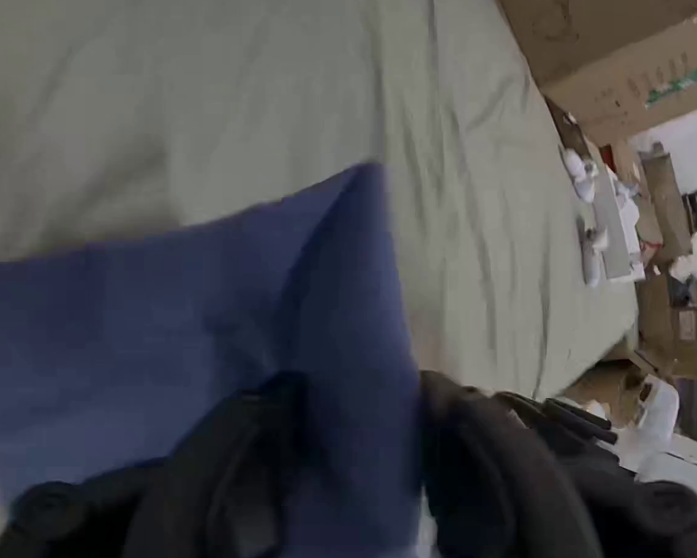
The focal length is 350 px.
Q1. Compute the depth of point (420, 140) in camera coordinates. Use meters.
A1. 0.311 meters.

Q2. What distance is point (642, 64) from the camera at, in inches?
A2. Close to 18.9 inches.

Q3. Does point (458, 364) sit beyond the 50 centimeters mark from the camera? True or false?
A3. False.

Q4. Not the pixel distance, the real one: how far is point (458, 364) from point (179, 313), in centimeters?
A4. Somewhere around 23.7 centimeters.

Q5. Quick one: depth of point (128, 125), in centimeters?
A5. 16.8 centimeters or so.

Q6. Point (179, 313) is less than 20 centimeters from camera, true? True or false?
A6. True.

